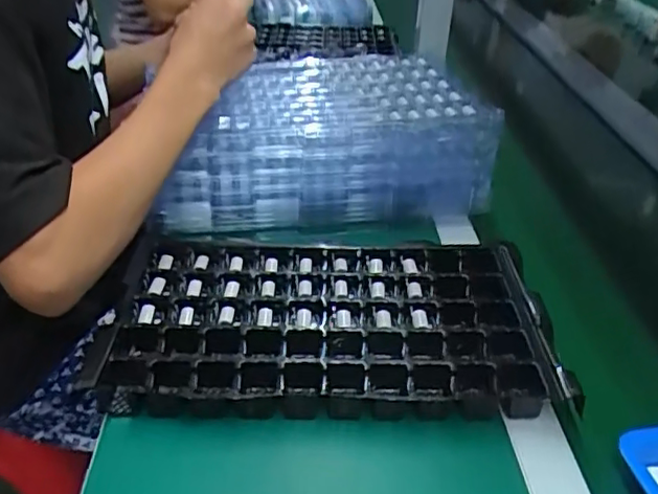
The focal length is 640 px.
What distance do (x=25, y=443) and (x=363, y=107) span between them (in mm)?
587

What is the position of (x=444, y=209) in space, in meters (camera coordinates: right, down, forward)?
(0.125, -0.040, 0.690)

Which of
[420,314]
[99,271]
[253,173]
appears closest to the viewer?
[99,271]

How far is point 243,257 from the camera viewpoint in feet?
1.989

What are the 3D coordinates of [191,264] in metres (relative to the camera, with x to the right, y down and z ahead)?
(-0.127, 0.016, 0.590)

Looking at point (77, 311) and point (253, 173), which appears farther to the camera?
point (77, 311)

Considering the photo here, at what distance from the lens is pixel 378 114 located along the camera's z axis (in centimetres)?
66.5

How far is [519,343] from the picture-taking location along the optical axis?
0.506 m

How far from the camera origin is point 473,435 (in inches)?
18.16

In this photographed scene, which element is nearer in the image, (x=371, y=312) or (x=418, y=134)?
(x=371, y=312)

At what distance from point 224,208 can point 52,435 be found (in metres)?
0.347

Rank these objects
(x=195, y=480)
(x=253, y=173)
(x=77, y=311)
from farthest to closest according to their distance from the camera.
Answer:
(x=77, y=311)
(x=253, y=173)
(x=195, y=480)

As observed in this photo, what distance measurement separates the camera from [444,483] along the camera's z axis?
0.427m

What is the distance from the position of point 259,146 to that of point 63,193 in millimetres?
203

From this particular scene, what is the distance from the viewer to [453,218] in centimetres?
69.7

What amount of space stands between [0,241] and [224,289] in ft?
0.607

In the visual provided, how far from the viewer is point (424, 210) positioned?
68.9cm

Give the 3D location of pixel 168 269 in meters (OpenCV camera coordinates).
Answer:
(-0.144, 0.020, 0.575)

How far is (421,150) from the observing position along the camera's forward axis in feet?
2.160

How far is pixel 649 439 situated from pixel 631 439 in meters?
0.014

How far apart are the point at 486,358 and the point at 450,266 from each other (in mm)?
114

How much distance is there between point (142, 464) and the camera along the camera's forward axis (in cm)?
44.1

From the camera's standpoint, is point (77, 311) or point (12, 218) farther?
point (77, 311)
